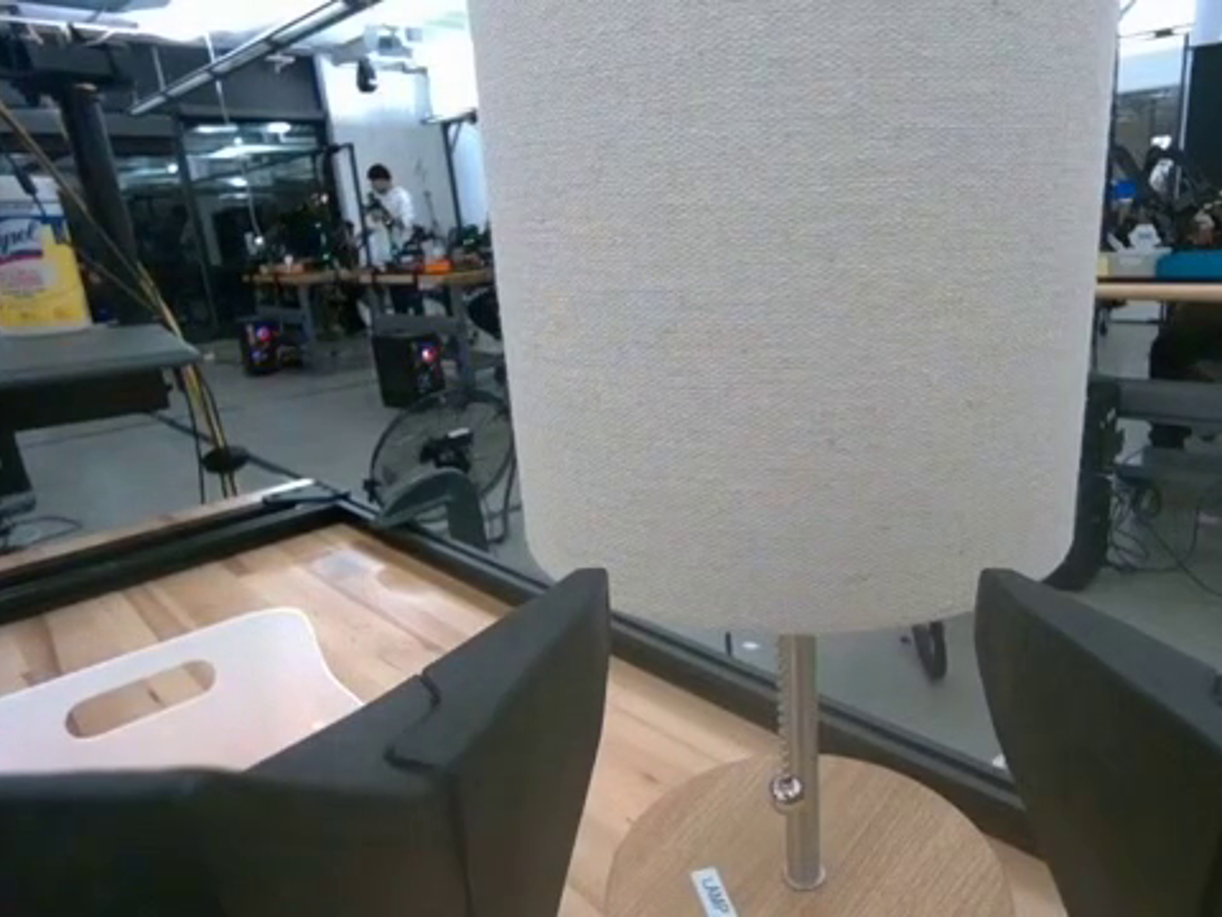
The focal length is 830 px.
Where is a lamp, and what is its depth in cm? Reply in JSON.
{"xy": [798, 294], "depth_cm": 17.8}
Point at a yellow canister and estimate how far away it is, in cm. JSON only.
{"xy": [19, 225], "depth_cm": 104.3}
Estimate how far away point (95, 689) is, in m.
0.355
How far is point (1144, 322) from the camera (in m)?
2.282
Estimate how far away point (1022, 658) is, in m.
0.093
